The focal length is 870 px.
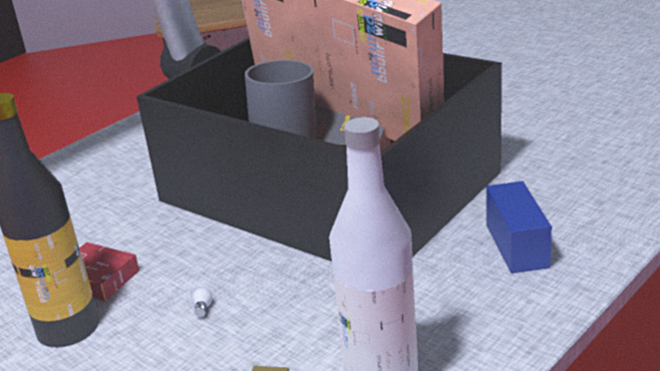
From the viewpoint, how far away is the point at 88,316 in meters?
1.013

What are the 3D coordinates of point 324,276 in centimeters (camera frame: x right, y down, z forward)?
(-0.7, 11.3, 108.4)

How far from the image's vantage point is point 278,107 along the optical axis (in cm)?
109.9

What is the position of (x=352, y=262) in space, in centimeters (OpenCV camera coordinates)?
(2.0, 7.0, 79.4)

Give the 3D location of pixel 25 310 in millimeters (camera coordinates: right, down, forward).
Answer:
(-380, 156, 1076)

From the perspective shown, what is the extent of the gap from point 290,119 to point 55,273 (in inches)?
13.67

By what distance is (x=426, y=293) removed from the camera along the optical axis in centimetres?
103.8

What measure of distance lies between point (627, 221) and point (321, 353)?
0.446 meters

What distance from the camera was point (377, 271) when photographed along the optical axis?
79.4 centimetres

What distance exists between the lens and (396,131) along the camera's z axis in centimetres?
114.3

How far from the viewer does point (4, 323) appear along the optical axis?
1056mm

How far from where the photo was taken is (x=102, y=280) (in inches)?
42.11

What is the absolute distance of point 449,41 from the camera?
1.724 metres

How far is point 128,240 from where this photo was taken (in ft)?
3.923
